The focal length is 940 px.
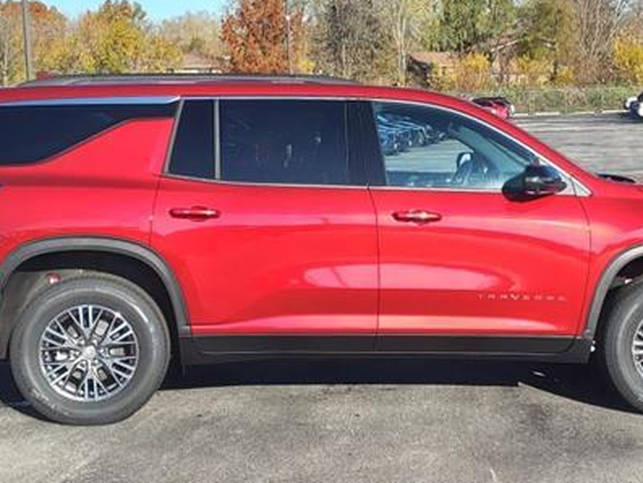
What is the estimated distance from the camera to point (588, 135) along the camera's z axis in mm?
37197

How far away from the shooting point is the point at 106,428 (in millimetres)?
5126

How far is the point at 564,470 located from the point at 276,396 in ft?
6.09

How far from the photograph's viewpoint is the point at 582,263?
15.9ft

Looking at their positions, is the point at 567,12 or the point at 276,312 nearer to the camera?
the point at 276,312

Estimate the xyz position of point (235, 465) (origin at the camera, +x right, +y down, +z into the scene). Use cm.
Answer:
(-41, 108, 454)

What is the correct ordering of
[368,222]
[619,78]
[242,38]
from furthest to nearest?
[619,78] > [242,38] > [368,222]

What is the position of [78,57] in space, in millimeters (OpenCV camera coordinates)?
(-14567, -11034, 56556)

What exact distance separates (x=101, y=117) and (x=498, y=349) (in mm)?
2479

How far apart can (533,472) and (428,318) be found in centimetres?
99

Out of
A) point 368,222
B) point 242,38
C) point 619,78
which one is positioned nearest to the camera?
point 368,222

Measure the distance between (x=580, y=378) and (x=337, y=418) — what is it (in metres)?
1.66

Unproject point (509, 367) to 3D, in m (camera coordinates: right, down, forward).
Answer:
(1.22, 0.81, 6.06)

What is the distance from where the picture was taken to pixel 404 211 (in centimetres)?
486

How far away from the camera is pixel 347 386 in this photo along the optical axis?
5711 mm

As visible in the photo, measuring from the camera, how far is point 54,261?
516 cm

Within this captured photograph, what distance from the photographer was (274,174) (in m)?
5.01

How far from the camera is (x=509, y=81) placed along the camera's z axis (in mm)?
75094

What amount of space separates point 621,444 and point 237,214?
2.27 metres

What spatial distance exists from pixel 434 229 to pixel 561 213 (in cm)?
67

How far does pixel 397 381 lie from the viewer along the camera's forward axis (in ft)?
18.9

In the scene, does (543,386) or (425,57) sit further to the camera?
(425,57)
